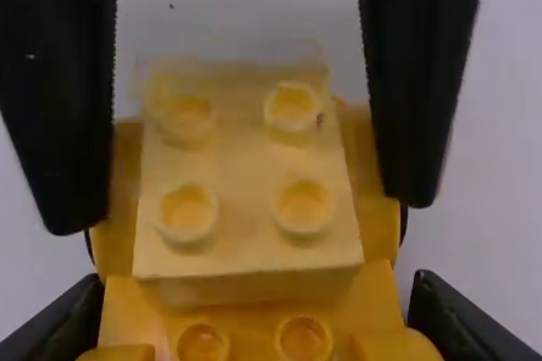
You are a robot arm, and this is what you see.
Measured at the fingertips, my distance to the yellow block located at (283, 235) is 2.9 cm.
